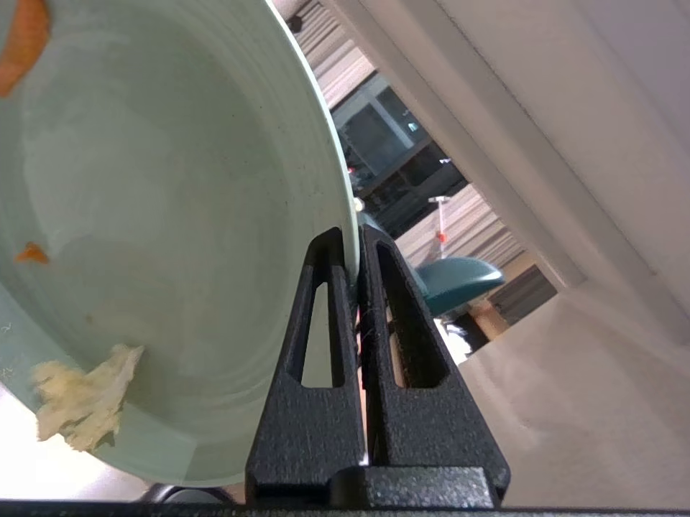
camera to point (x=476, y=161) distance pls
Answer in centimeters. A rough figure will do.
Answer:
58
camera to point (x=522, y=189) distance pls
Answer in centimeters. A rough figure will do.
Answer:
52
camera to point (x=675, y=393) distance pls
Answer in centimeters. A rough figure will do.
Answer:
45
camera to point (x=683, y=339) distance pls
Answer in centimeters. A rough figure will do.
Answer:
42
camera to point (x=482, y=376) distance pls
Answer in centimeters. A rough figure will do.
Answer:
72
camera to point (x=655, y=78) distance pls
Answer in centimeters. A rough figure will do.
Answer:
22
